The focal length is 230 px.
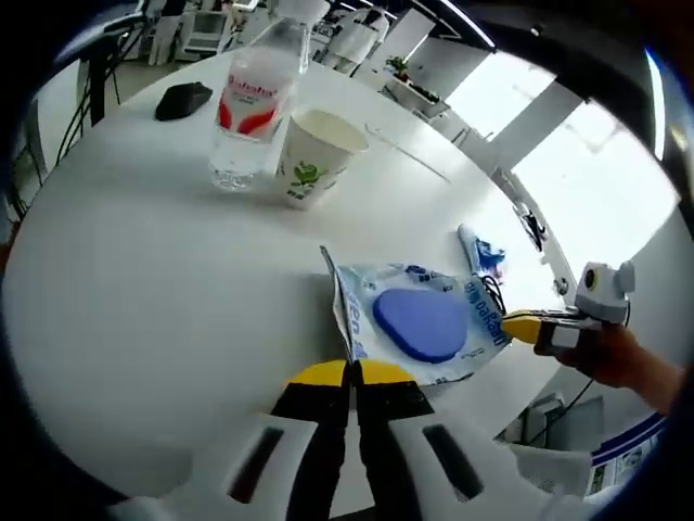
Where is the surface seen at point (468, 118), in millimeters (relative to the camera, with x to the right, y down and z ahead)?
(2011, -2423, 3050)

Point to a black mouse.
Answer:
(183,100)

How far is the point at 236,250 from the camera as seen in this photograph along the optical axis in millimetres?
162

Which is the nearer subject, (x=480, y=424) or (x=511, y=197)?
(x=480, y=424)

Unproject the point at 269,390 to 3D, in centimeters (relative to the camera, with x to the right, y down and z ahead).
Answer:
(-5.5, 8.6, 12.4)

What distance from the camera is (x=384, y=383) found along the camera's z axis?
0.260ft

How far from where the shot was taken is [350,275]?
0.193 metres

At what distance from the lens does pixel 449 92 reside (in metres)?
3.414

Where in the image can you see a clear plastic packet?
(418,320)

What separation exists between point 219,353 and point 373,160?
0.359 metres

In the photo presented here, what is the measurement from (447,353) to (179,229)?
0.247 m

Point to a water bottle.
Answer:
(249,103)

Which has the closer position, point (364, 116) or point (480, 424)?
point (480, 424)

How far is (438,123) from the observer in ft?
9.607

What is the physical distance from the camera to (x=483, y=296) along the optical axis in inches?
9.05

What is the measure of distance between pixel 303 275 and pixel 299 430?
0.455 ft

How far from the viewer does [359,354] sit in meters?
0.124

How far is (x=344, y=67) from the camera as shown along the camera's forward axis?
1998 mm

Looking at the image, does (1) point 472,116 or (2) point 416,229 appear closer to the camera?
(2) point 416,229

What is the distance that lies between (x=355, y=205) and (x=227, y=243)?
0.518ft

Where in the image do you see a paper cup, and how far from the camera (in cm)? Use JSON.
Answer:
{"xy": [315, 157], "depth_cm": 16.4}
